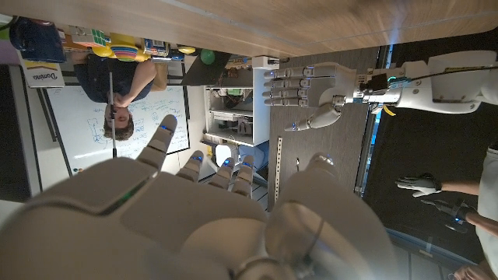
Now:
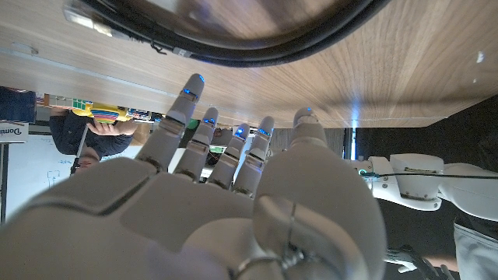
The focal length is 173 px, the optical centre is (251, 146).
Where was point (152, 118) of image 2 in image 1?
[169, 54]
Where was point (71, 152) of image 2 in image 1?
[102, 100]
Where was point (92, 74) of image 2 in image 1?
out of view
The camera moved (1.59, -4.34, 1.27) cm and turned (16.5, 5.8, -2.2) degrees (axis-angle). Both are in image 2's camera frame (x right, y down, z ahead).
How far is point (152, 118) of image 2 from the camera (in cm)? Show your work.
Match in image 1: (169, 54)
Lens distortion: small, but non-square pixels can throw off triangulation
Depth by eye ~ 73.0 cm
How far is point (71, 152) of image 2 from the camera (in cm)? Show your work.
Match in image 1: (102, 100)
Lens distortion: small
Corrected for the turn = (102, 100) rotated by (-16.5, -5.8, 2.2) degrees = (77, 143)
Disparity in y = 143 - 152 = -9 px, too small to triangulate
Depth by eye ~ 127.0 cm
